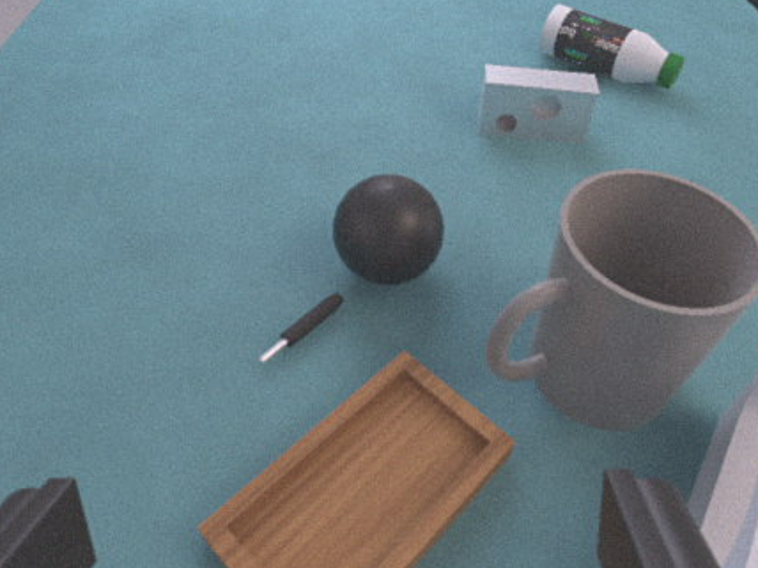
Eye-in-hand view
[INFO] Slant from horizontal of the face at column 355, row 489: 0 degrees
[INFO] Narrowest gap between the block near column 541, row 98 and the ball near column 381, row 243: 13 centimeters
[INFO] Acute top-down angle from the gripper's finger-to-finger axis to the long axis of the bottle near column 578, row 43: 35 degrees
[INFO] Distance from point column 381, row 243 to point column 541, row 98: 22 centimeters
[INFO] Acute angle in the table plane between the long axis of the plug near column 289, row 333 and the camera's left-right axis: 48 degrees
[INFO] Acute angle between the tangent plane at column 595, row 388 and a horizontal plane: 87 degrees
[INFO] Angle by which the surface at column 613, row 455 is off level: 0 degrees
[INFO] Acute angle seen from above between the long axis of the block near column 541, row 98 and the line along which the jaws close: 3 degrees
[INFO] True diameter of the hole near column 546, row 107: 2 centimeters
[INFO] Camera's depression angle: 49 degrees
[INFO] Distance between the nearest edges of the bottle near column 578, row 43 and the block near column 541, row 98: 8 centimeters
